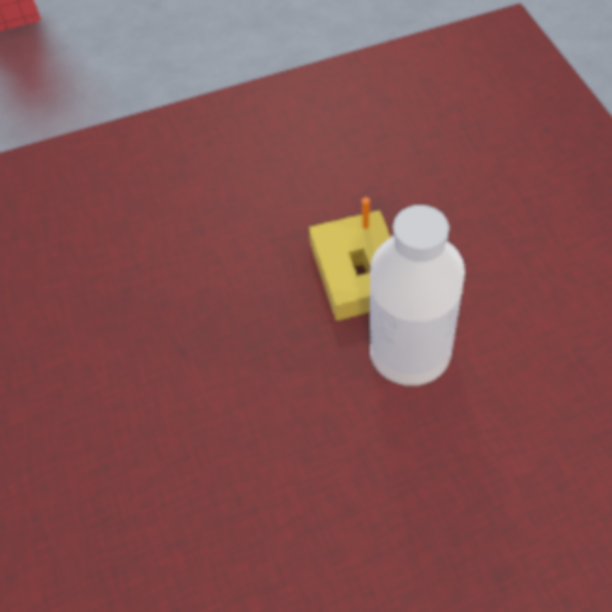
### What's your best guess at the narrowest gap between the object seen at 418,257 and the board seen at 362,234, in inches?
0.4 inches

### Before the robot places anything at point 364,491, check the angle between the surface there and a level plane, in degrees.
0°

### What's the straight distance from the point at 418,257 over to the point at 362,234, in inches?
5.9 inches

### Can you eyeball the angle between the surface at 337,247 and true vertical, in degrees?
89°

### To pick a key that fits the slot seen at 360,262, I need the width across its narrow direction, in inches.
0.5 inches

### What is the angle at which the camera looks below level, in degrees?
57°

